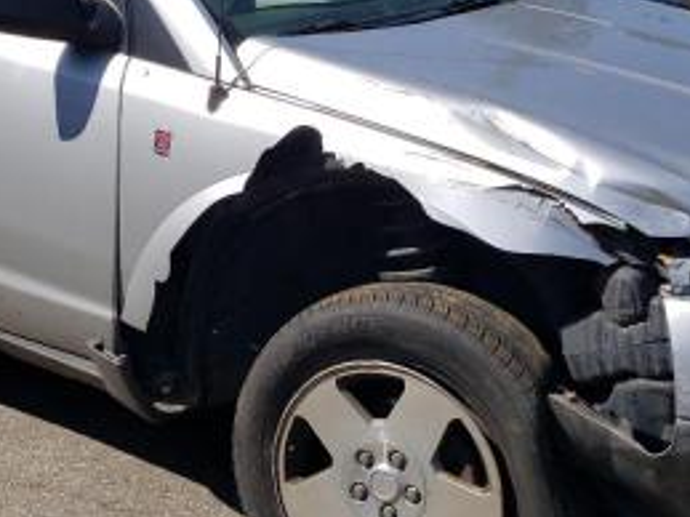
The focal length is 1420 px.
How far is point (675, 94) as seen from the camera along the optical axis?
3283 millimetres

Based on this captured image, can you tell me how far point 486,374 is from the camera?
9.59 ft

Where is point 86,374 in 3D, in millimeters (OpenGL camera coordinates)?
(-654, -293, -3573)

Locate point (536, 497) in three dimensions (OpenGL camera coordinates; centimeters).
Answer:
(39, -49, -296)

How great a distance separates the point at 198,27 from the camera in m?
3.27

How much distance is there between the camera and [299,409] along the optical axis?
3223 mm

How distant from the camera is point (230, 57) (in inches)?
127

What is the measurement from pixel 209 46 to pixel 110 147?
34 centimetres

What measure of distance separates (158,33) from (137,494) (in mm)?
1271

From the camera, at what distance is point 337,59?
3.19 metres

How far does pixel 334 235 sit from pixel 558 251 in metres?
0.69

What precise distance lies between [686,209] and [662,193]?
2.1 inches

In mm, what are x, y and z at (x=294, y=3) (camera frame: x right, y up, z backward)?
(-126, 631, -3519)

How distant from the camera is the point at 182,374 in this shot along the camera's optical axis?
350cm

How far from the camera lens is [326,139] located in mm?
3068

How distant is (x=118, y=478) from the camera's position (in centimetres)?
388
